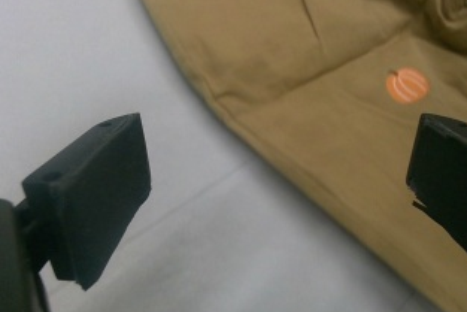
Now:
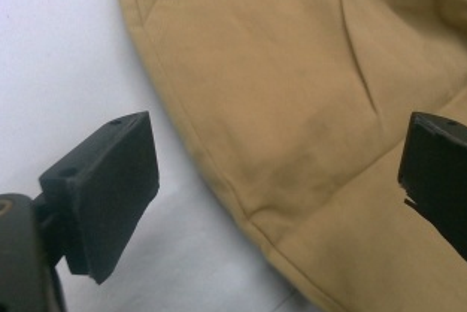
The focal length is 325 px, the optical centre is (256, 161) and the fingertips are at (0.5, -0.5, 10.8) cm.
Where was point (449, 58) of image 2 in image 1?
[381, 11]
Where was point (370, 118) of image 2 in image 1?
[314, 42]
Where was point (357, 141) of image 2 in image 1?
[302, 56]
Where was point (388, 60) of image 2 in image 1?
[332, 9]
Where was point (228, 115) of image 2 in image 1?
[205, 36]
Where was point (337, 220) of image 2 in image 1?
[287, 112]
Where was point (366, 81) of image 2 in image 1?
[312, 19]
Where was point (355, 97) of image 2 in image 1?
[303, 29]
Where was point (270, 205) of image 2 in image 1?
[232, 91]
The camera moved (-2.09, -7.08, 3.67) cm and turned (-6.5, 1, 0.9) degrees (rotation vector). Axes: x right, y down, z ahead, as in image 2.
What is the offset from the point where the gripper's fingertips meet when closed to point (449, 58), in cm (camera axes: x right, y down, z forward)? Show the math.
Match in image 1: (381, 11)
Lens distortion: small
Without the rotation = (381, 11) rotated by (6.5, -1, -0.9) degrees = (379, -37)
Shift in y = -37 - 58 = -95 px
Pixels from centre = -37 - 161 = -198 px
Depth = (focal length · move down - pixels from centre · move ahead) / shift = (325 · (-7.08) - (-198) · 3.67) / (-95) = (-2301 - (-726.66)) / (-95) = -1574.34 / (-95) = 16.6 cm
Right of the camera = (x - centre x) · depth / focal length = (449 - 256) · 16.6 / 325 = 9.9 cm
Down from the camera = (y - centre y) · depth / focal length = (58 - 161) · 16.6 / 325 = -5.3 cm
From the fingertips = (right, down, depth) - fingertips = (9.9, -5.3, 16.6) - (0.5, -0.5, 10.8) = (9.4, -4.8, 5.8) cm
Between the fingers? no
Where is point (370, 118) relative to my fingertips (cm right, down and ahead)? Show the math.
Match in image 1: (314, 42)
Lens distortion: small
Without the rotation = (314, 42) rotated by (6.5, -1, -0.9) degrees = (309, -2)
Shift in y = -2 - 118 = -120 px
Pixels from centre = -2 - 161 = -163 px
Depth = (focal length · move down - pixels from centre · move ahead) / shift = (325 · (-7.08) - (-163) · 3.67) / (-120) = (-2301 - (-598.21)) / (-120) = -1702.79 / (-120) = 14.2 cm
Right of the camera = (x - centre x) · depth / focal length = (370 - 256) · 14.2 / 325 = 5.0 cm
Down from the camera = (y - centre y) · depth / focal length = (118 - 161) · 14.2 / 325 = -1.9 cm
From the fingertips = (right, down, depth) - fingertips = (5.0, -1.9, 14.2) - (0.5, -0.5, 10.8) = (4.5, -1.4, 3.4) cm
Between the fingers? no
